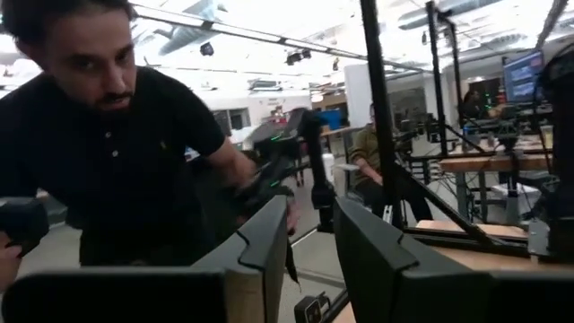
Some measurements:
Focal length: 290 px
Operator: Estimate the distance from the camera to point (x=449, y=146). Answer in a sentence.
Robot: The scene depth at point (x=449, y=146) is 6.6 ft.
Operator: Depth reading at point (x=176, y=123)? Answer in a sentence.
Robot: From the lens, point (x=176, y=123) is about 2.1 ft away.
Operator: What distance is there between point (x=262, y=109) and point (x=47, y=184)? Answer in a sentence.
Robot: From point (x=262, y=109) to point (x=47, y=184) it is 14.2 ft.
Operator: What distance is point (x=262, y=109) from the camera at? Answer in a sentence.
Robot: Seen from the camera, point (x=262, y=109) lies at a depth of 15.7 ft.
